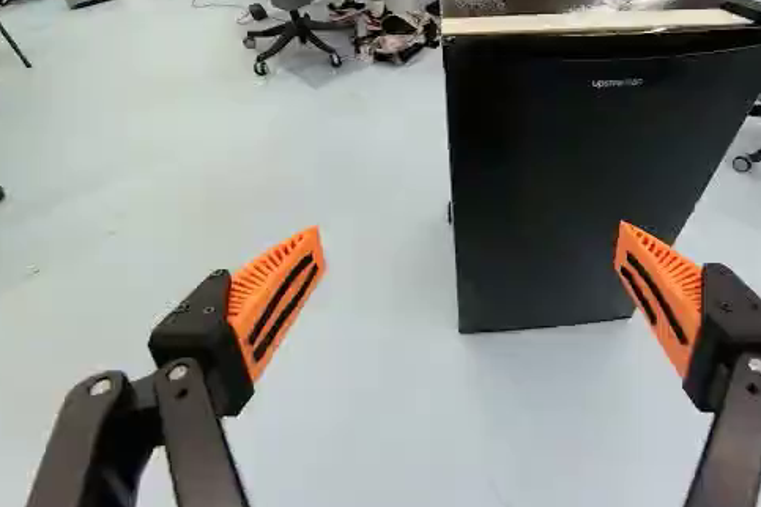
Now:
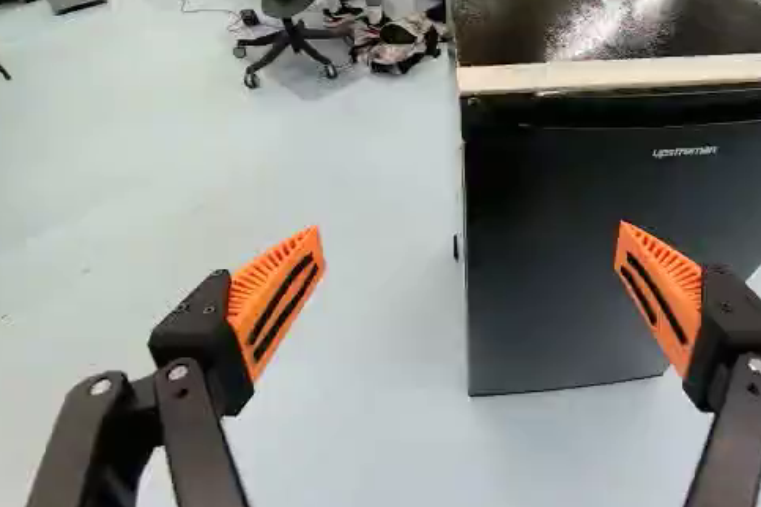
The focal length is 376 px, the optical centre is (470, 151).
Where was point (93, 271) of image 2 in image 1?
[119, 233]
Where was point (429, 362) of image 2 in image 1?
[424, 306]
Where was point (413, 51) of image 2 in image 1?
[413, 41]
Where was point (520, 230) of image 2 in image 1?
[493, 154]
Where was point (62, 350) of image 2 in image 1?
[93, 298]
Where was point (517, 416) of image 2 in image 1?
[501, 349]
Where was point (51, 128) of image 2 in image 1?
[73, 111]
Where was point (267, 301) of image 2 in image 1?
on the gripper
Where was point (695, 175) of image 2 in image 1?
[629, 105]
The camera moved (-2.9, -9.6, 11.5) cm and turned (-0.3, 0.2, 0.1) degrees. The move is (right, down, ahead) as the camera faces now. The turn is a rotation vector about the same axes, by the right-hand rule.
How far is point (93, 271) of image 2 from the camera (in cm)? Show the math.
In image 1: (119, 233)
Lens distortion: too large to triangulate
Depth by eye ~ 111.4 cm
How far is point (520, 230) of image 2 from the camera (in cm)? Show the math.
In image 1: (493, 154)
Lens distortion: small
With the camera's turn undone = (493, 154) rotated by (0.3, -0.2, -0.1) degrees = (492, 152)
Parallax in y = 152 - 230 = -78 px
Pixels from centre = 152 - 151 = 1 px
Depth = (focal length * move down - pixels from centre * move ahead) / parallax = (376 * (-9.6) - 1 * 11.5) / (-78) = (-3609.6 - 11.5) / (-78) = -3621.1 / (-78) = 46.4 cm
